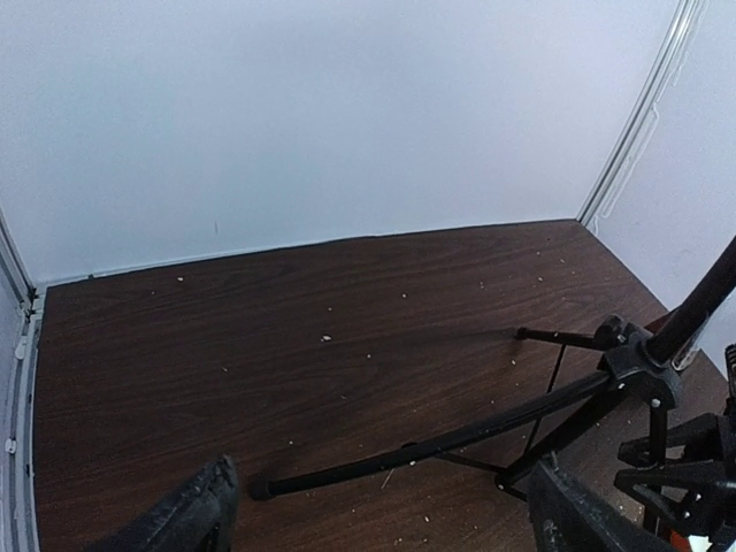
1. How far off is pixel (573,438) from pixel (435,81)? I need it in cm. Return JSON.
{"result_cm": 47.5}
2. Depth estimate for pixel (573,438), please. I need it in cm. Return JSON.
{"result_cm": 27.1}
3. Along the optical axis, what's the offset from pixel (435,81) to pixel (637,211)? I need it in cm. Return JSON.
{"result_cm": 30.2}
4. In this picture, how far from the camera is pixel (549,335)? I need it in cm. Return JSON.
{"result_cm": 52.9}
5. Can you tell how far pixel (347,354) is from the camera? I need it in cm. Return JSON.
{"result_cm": 44.9}
